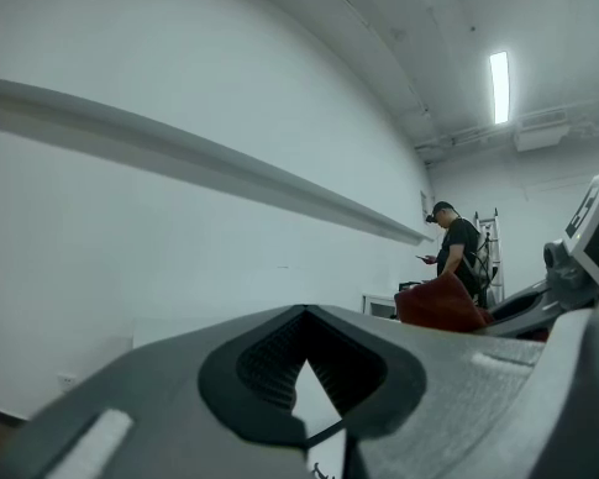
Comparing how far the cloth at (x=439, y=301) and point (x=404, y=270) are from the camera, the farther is point (x=404, y=270).
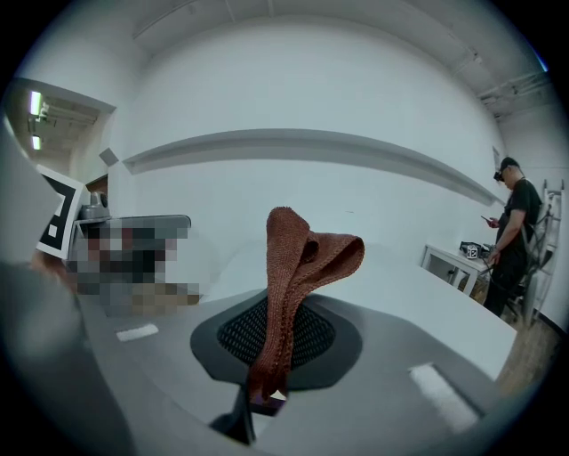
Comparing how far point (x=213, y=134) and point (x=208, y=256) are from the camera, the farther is point (x=208, y=256).
